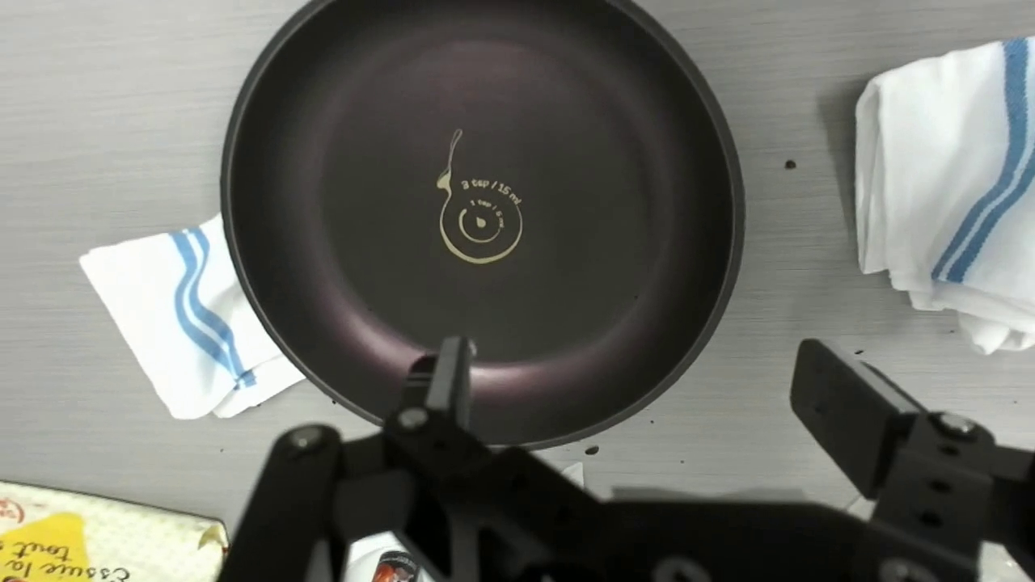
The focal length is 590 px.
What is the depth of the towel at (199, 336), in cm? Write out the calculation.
Real size ≈ 15.7 cm
Edge pixels: (148, 237), (240, 413)
Apparent size = √((240 − 148)² + (413 − 237)²) = 199 px
Distance from the camera = focal length × real size ÷ apparent size = 590 × 15.7 ÷ 199 = 46.5 cm
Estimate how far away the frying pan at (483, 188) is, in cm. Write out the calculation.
Real size ≈ 31.5 cm
Edge pixels: (225, 223), (741, 223)
Apparent size = 741 − 225 = 516 px
Distance from the camera = focal length × real size ÷ apparent size = 590 × 31.5 ÷ 516 = 36.0 cm
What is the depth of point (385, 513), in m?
0.112
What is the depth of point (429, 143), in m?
0.388
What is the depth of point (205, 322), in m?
0.433
